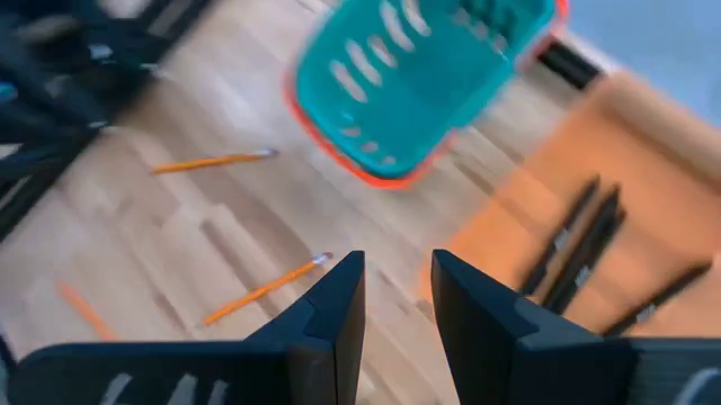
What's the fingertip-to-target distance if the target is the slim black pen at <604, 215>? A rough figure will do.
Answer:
Roughly 0.32m
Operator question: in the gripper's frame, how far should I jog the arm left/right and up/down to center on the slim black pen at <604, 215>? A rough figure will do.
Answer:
Right by 0.21m; down by 0.07m
